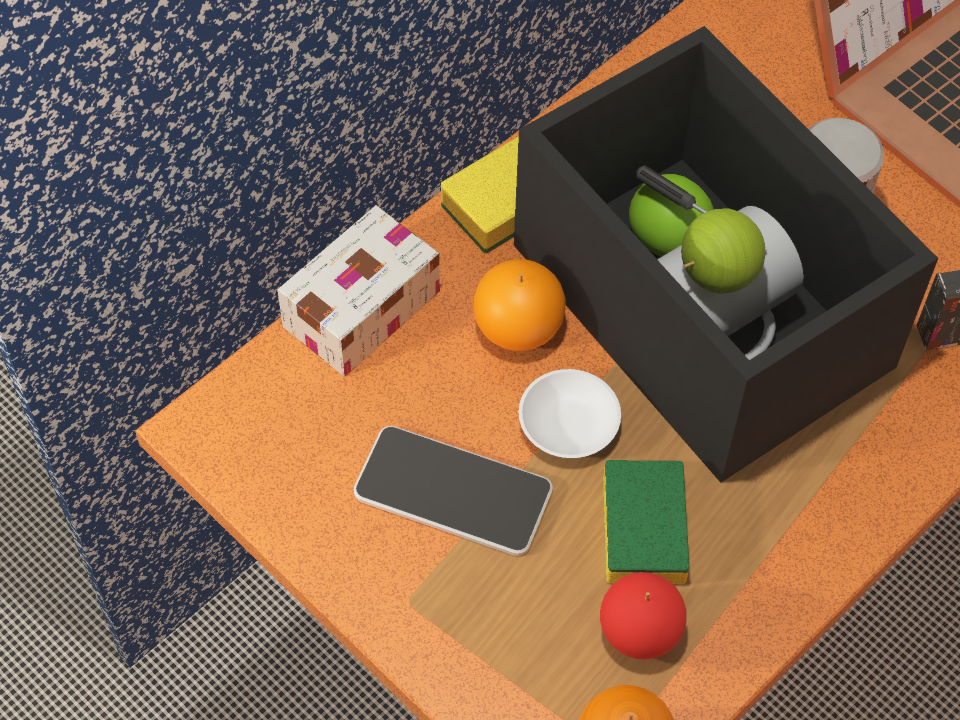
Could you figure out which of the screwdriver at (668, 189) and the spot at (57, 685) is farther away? the spot at (57, 685)
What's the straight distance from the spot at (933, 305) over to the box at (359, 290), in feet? about 1.6 ft
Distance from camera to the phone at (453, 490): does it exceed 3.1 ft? yep
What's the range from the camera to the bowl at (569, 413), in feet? about 5.3 ft
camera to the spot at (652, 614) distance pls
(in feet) about 4.8 ft
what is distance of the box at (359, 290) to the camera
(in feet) about 5.3 ft
